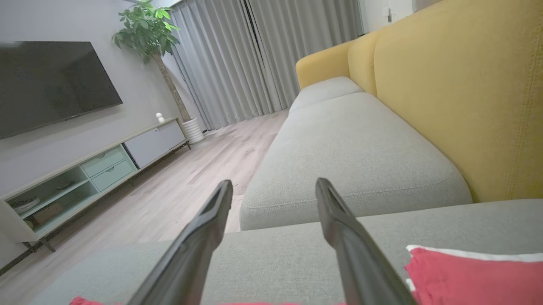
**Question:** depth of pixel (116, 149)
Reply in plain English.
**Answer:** As far as I can tell, pixel (116, 149) is 6.7 feet from the camera.

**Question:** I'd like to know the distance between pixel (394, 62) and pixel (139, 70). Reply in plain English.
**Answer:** The straight-line distance between pixel (394, 62) and pixel (139, 70) is 10.7 feet.

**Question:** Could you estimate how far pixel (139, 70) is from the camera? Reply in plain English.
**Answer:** The depth of pixel (139, 70) is 9.5 feet.

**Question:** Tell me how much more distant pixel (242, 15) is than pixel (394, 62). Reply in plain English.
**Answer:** The depth of pixel (242, 15) exceeds that of pixel (394, 62) by 7.4 feet.

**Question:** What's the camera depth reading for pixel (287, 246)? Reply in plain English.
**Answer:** The camera is separated from pixel (287, 246) by 1.1 feet.

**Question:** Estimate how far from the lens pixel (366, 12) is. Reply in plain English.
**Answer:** The distance from the camera to pixel (366, 12) is 8.1 feet.

